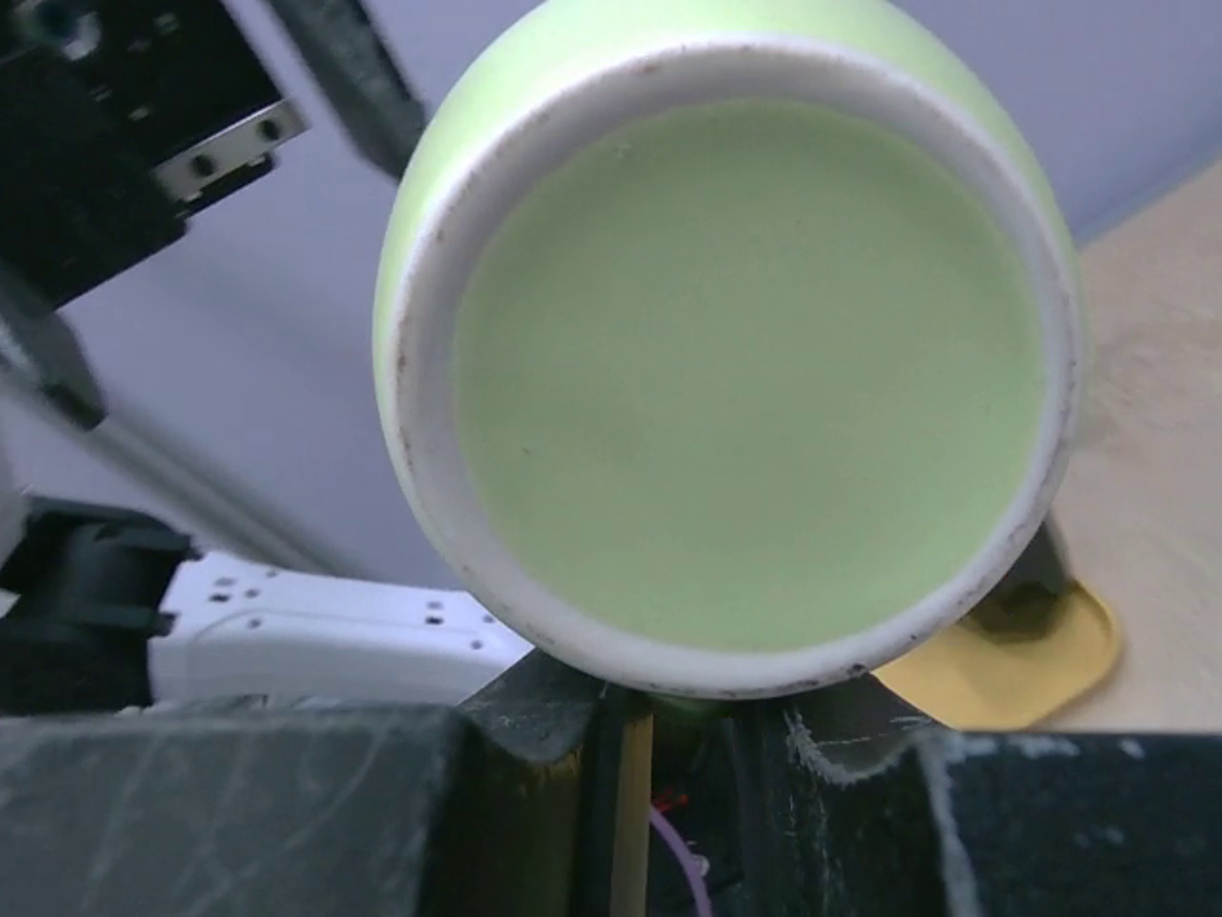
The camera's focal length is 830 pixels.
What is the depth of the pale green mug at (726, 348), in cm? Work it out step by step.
Actual span ≈ 6.1 cm
Edge pixels: (375, 348), (1079, 348)
Span in pixels = 1079 - 375 = 704 px
Distance = focal length * actual span / span in pixels = 830 * 6.1 / 704 = 7.2 cm
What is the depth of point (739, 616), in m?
0.080
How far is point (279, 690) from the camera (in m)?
0.423
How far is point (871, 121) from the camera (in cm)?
6.4
